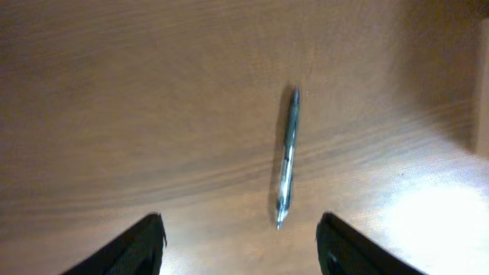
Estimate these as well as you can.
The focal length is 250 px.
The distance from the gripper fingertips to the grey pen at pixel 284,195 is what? It measures 170 millimetres.
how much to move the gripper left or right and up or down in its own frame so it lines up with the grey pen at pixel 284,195 Move 41 millimetres right and 95 millimetres down.
